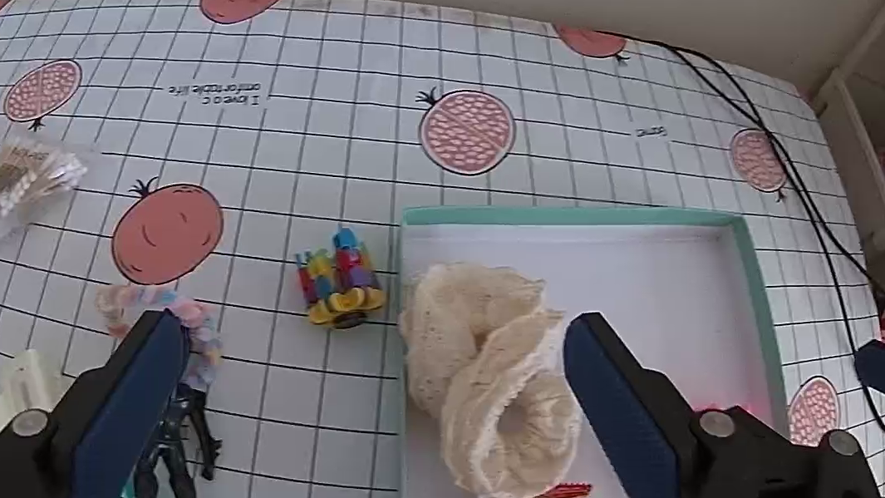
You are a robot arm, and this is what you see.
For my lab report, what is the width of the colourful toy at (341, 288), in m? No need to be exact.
From the image, the width of the colourful toy at (341, 288) is estimated at 0.04 m.

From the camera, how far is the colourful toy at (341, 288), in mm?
From the lens, the colourful toy at (341, 288) is about 237 mm away.

